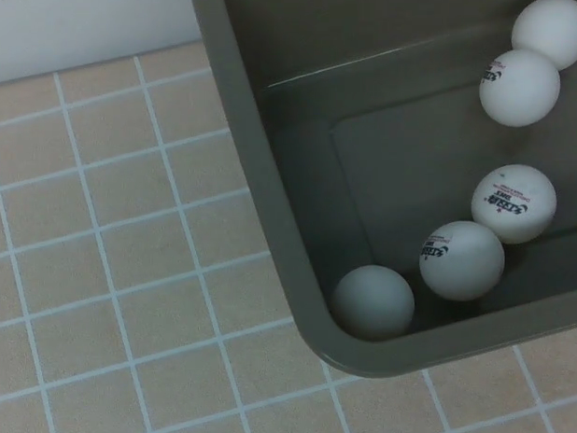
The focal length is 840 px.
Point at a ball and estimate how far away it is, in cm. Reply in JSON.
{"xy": [522, 81], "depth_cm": 43.8}
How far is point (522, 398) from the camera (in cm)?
42.4
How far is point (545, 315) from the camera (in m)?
0.342
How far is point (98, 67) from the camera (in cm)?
49.7
